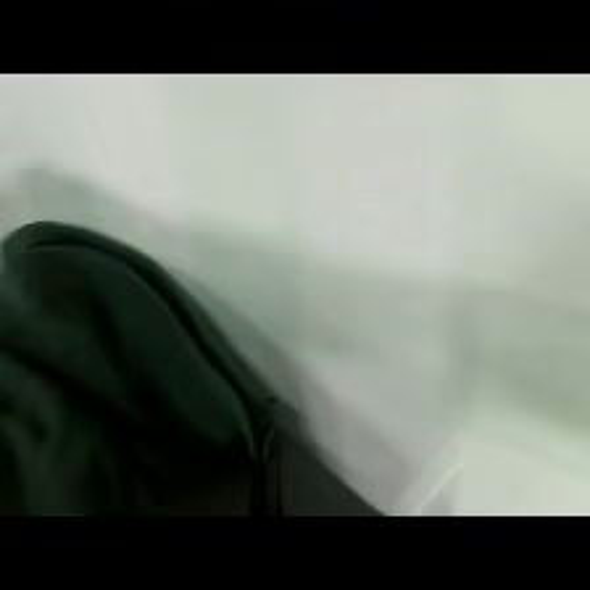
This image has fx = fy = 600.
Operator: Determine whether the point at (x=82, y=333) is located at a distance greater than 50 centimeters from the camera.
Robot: No.
